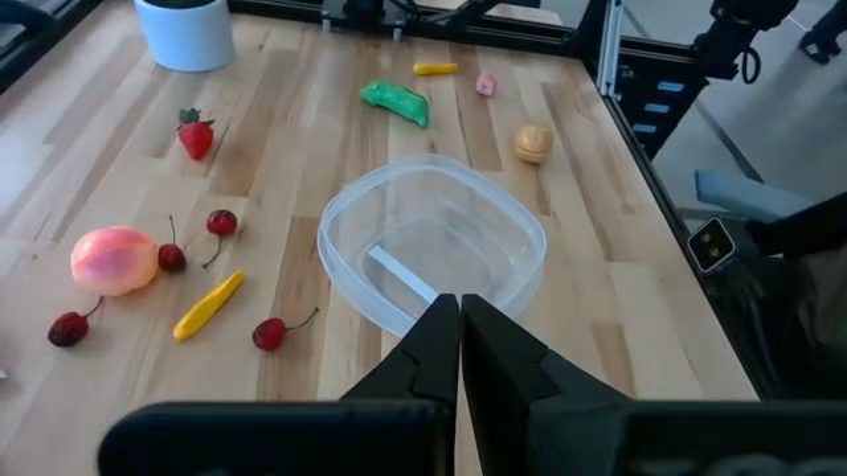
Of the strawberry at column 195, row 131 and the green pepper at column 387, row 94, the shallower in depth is the strawberry.
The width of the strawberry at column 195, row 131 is 3.3 centimeters.
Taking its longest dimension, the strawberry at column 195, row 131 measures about 5.0 centimeters.
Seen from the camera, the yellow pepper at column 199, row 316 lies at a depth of 32.1 centimeters.
